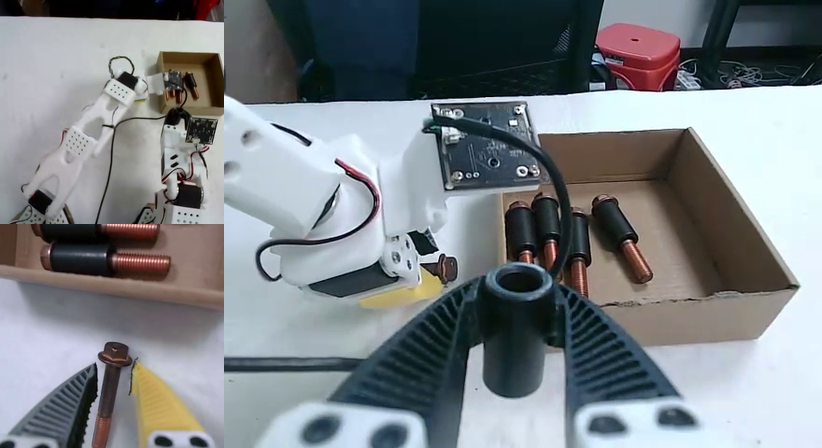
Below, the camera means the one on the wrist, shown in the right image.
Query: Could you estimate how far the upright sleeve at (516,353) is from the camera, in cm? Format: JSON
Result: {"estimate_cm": 12.4}
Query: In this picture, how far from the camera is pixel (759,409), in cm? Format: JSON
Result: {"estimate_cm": 21.8}
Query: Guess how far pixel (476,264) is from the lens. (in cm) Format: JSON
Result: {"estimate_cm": 28.5}
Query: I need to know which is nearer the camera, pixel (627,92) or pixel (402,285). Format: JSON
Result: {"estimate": "pixel (402,285)"}
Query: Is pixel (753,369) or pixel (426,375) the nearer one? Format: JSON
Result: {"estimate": "pixel (426,375)"}
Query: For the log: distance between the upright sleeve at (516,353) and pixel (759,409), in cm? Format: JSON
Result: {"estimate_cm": 16.5}
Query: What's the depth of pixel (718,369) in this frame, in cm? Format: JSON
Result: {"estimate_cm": 23.4}
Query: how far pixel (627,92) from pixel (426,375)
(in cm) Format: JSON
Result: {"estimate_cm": 42.7}
